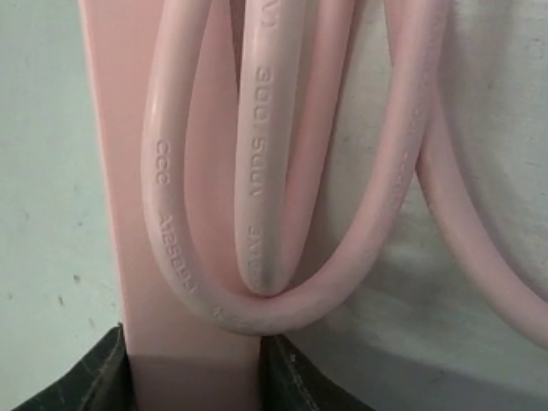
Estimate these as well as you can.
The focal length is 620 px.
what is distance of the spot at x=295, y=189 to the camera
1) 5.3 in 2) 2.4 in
1
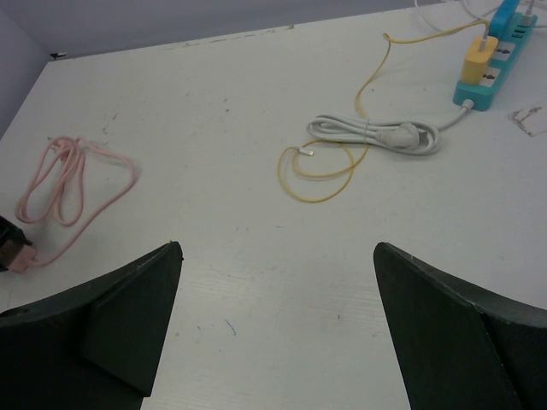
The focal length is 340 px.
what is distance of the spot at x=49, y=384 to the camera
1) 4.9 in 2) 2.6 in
2
